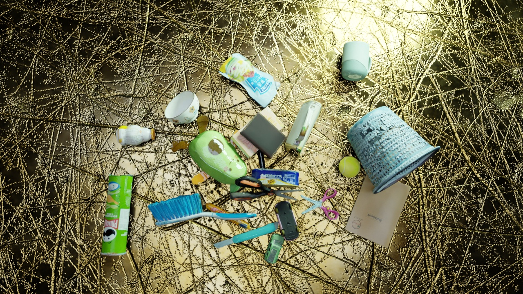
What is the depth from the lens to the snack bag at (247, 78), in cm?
119.1
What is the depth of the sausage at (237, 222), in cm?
115.2
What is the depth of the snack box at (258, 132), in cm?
116.1
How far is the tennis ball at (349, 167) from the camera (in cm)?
116.2
